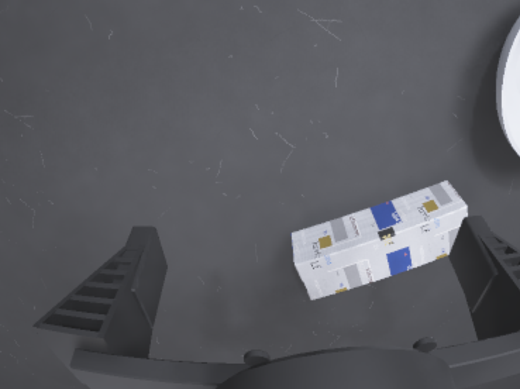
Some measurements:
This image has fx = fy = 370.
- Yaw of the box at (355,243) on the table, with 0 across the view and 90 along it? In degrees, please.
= 21
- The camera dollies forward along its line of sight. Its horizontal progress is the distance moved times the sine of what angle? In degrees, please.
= 33
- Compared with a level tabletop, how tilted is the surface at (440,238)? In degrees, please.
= 0
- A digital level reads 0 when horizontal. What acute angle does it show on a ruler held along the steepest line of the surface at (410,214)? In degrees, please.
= 90
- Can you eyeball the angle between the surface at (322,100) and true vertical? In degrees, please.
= 90
